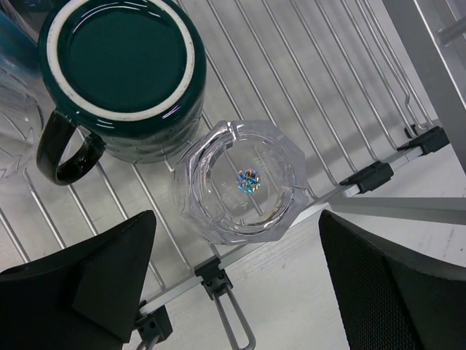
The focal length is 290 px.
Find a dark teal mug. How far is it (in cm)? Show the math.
Location: (124, 62)
Edge pixels: (49, 92), (203, 92)
Size in the image = 203 - 49 = 154 px
Physical size ≈ 7.5 cm
Distance = focal length · physical size / size in the image = 290 · 7.5 / 154 = 14.1 cm
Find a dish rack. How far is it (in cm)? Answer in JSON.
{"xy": [321, 68], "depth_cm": 30.7}
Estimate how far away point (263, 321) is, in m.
0.28
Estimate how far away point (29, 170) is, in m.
0.24
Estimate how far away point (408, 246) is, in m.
0.32
